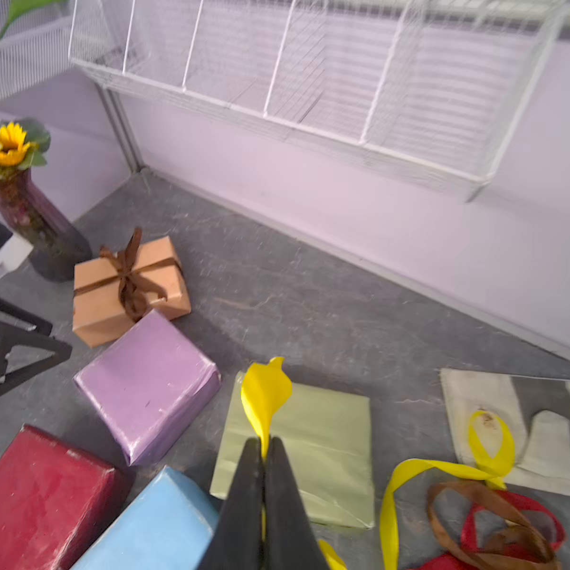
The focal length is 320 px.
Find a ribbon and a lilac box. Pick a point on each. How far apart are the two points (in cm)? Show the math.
Ribbon: at (135, 286), depth ≈ 51.5 cm
Lilac box: at (150, 383), depth ≈ 40.7 cm
Offset across the image ≈ 12.8 cm
Depth offset = 51.5 - 40.7 = 10.8 cm
Total distance = √(offset across the image² + depth offset²) = √(12.8² + 10.8²) = 16.7 cm
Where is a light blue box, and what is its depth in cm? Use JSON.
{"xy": [160, 535], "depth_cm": 31.5}
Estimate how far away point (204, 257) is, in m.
0.64
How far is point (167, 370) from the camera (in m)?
0.41
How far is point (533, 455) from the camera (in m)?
0.40
